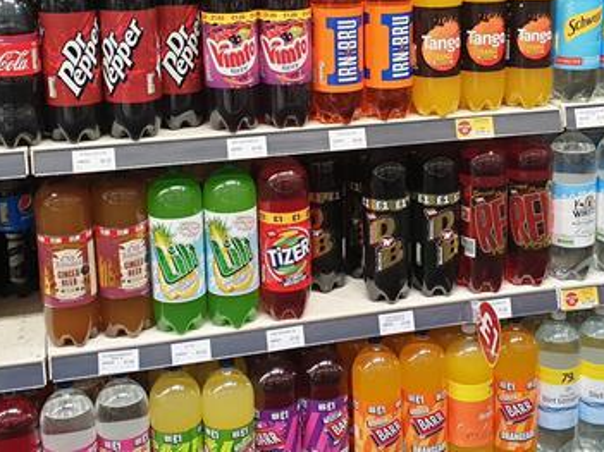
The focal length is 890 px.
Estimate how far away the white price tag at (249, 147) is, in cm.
236.7
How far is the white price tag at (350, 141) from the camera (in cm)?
244.5
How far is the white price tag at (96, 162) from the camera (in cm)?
227.3
